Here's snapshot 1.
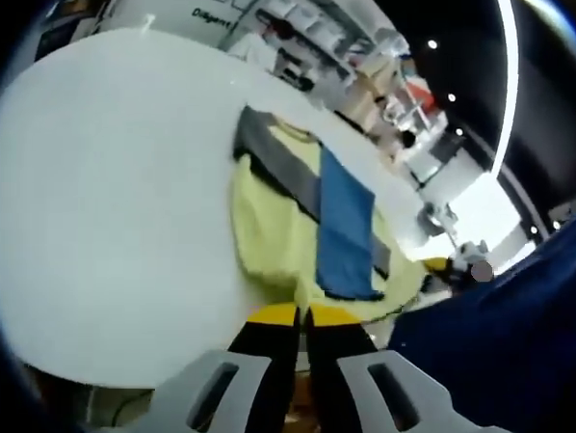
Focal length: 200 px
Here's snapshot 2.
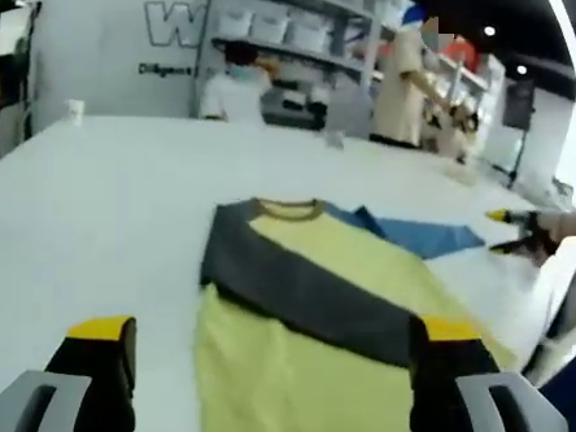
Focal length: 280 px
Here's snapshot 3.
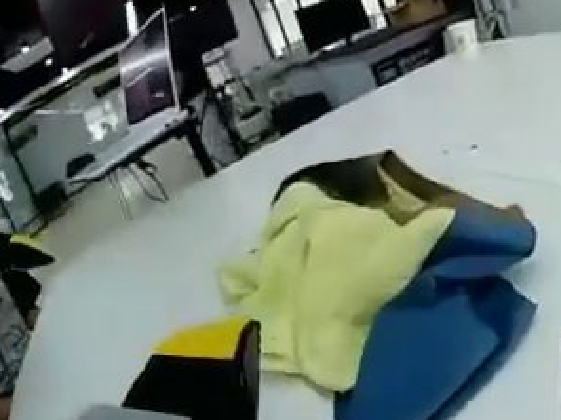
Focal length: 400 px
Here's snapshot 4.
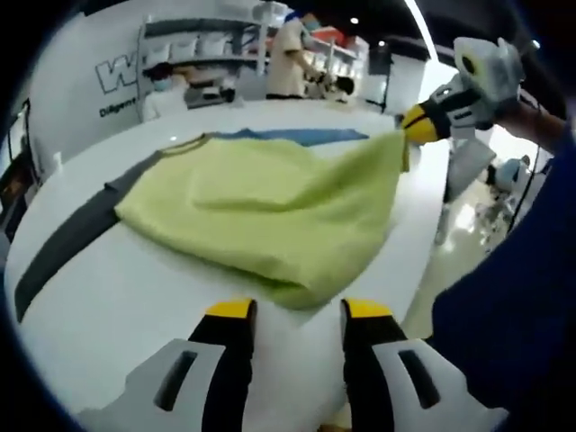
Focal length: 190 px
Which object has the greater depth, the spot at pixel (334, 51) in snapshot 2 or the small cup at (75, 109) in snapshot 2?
The spot at pixel (334, 51) in snapshot 2, I'd say.
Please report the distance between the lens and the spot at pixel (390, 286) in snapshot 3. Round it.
Roughly 22 cm.
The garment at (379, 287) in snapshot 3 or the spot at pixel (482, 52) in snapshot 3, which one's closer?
Going with the garment at (379, 287) in snapshot 3.
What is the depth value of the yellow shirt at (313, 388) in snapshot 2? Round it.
That's 21 cm.
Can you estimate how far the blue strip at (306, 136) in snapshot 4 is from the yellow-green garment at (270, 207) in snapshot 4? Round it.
32 cm or so.
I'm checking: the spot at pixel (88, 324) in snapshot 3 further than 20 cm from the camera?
yep
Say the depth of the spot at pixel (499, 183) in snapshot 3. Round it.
I'd say 32 cm.
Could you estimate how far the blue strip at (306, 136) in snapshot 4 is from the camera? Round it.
Around 45 cm.
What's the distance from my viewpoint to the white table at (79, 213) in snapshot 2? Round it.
34 cm or so.
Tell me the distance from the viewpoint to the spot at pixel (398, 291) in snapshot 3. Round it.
22 cm.
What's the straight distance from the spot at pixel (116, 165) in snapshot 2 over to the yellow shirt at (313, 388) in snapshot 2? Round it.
56 cm
